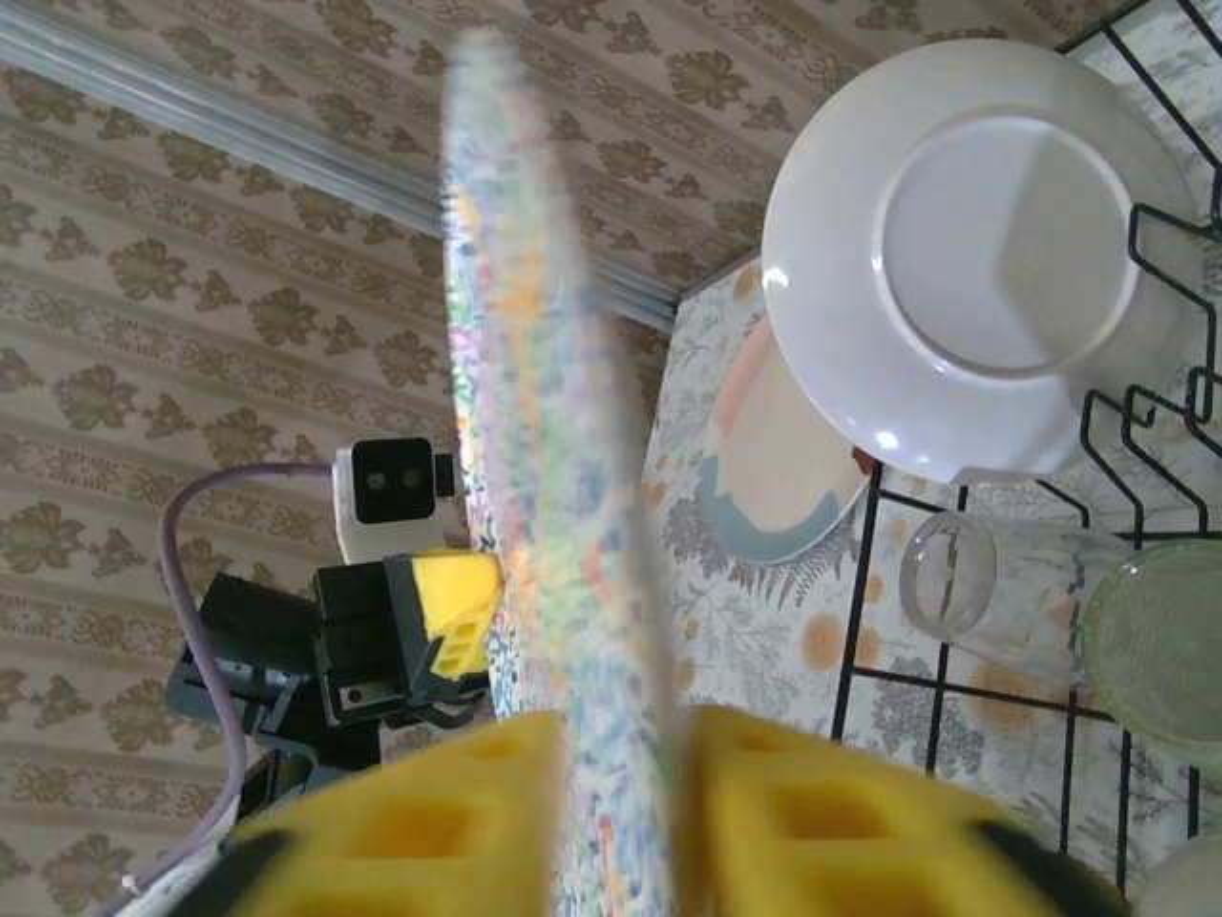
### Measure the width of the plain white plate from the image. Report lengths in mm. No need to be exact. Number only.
154

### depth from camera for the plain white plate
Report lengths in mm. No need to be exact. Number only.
311

